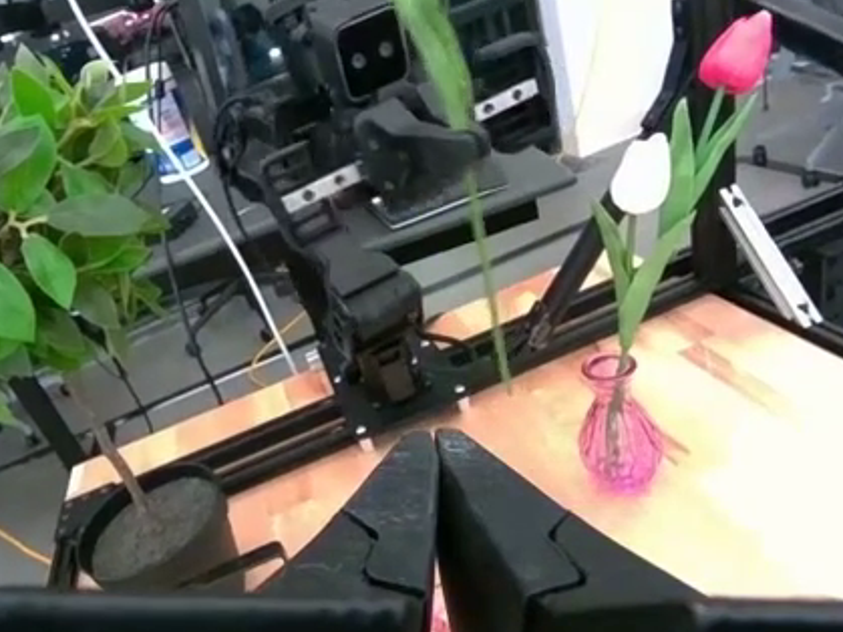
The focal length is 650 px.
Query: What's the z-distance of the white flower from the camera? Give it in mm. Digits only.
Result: 397
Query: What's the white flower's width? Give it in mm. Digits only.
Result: 32
